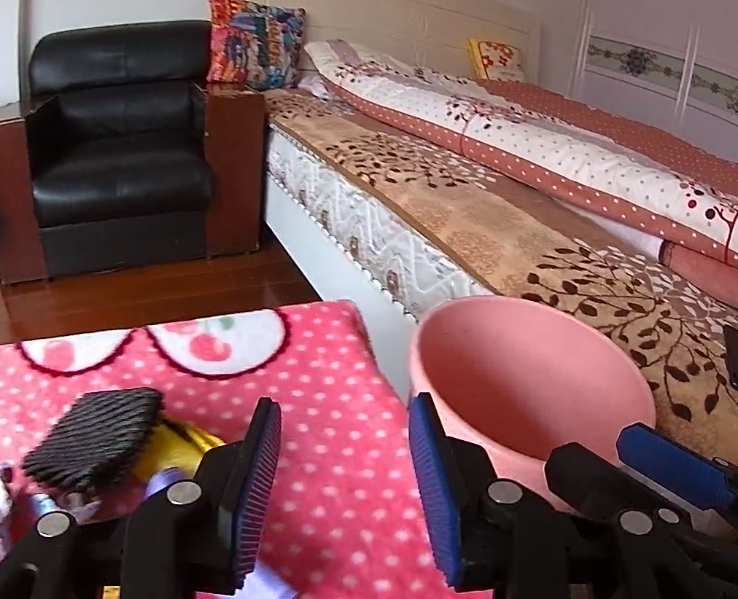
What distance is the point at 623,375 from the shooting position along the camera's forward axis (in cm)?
37.5

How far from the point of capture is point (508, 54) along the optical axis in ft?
6.797

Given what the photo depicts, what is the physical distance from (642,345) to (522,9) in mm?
2518

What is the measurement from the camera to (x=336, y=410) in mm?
326

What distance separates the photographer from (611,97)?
8.066ft

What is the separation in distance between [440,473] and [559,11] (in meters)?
3.116

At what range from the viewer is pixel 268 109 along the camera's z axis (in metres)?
1.328

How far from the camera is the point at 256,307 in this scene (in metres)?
1.262

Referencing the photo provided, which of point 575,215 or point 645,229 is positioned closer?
point 645,229

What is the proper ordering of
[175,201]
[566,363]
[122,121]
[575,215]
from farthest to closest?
[122,121], [175,201], [575,215], [566,363]

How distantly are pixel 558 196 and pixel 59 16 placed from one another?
191.1 centimetres

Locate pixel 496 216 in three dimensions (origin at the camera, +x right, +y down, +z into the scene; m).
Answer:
(0.205, -0.133, 0.693)

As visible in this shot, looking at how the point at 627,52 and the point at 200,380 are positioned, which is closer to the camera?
the point at 200,380

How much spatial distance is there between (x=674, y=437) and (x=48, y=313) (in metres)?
1.452

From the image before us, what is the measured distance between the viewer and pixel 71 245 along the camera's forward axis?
113.3 cm

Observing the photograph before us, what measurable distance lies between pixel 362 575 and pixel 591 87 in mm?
3246

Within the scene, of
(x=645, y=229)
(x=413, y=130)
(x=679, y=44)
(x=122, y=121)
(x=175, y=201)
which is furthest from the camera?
(x=679, y=44)

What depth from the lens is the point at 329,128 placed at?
1110mm

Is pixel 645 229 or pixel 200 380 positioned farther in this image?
pixel 645 229

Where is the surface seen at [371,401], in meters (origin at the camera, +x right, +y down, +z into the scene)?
(0.002, 0.077, 0.332)

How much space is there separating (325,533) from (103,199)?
121.3 centimetres

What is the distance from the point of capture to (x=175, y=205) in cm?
123.7

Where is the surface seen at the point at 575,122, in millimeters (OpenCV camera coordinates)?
(772, -648, 1450)
